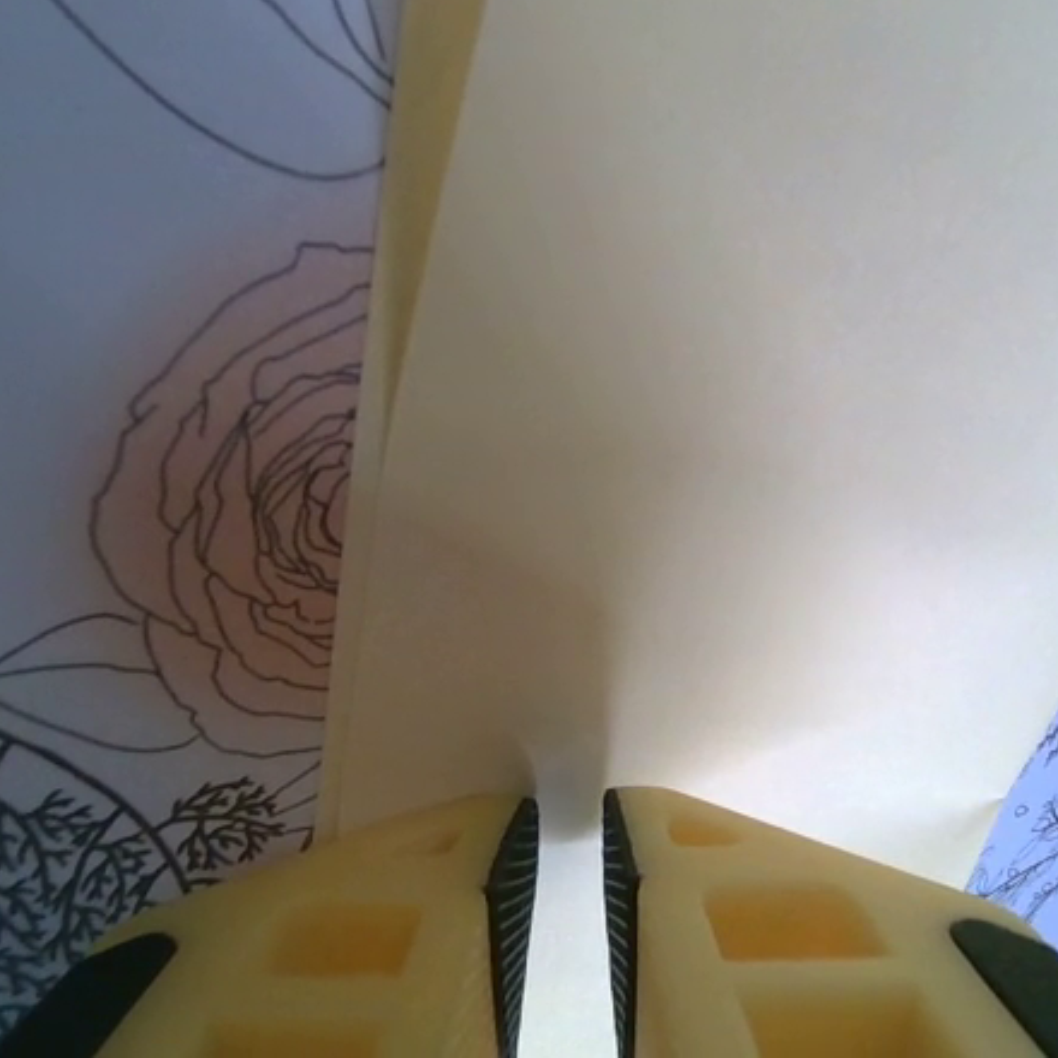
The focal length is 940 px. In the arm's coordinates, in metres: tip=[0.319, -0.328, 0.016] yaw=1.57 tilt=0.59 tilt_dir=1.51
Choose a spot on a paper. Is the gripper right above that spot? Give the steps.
Paper: at (859, 227)
Spot straight below the gripper: (555, 817)
Error right in the picture ~ 0.028 m
Error up in the picture ~ 0.056 m
Picture right, in the arm's axes = (cos(yaw), sin(yaw)) = (cos(1.57), sin(1.57)) = (0.001, 1.000)
Picture up, in the arm's axes = (-sin(yaw), cos(yaw)) = (-1.000, 0.001)
Move = error right * picture right + error up * picture up = 0.028 * (0.001, 1.000) + 0.056 * (-1.000, 0.001) = (-0.056, 0.028) m
New position = tip + move = (0.319, -0.328) + (-0.056, 0.028) = (0.263, -0.300) m
Distance to move = sqrt((-0.056)**2 + 0.028**2) = 0.063 m
Lined up (within 0.02 m)? 0.063 >= 0.02, so no
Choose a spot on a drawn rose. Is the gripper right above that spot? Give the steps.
Drawn rose: at (217, 506)
Spot straight below the gripper: (555, 817)
Error right in the picture ~ -0.027 m
Error up in the picture ~ 0.044 m
Picture right, in the arm's axes = (cos(yaw), sin(yaw)) = (cos(1.57), sin(1.57)) = (0.001, 1.000)
Picture up, in the arm's axes = (-sin(yaw), cos(yaw)) = (-1.000, 0.001)
Move = error right * picture right + error up * picture up = -0.027 * (0.001, 1.000) + 0.044 * (-1.000, 0.001) = (-0.044, -0.027) m
New position = tip + move = (0.319, -0.328) + (-0.044, -0.027) = (0.275, -0.355) m
Distance to move = sqrt((-0.044)**2 + (-0.027)**2) = 0.052 m
Lined up (within 0.02 m)? 0.052 >= 0.02, so no
